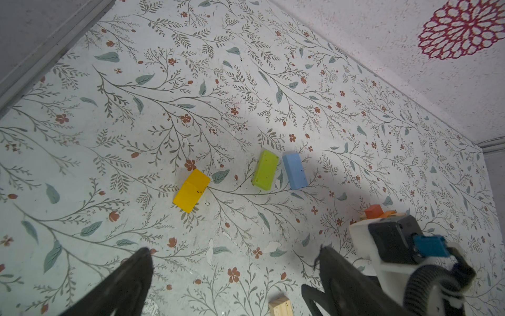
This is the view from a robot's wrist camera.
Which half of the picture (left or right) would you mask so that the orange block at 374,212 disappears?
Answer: Right
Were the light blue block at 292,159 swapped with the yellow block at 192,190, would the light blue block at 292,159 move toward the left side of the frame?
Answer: Yes
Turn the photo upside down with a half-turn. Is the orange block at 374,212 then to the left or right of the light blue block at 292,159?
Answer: Left
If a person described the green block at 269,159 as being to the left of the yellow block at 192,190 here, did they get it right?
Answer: No
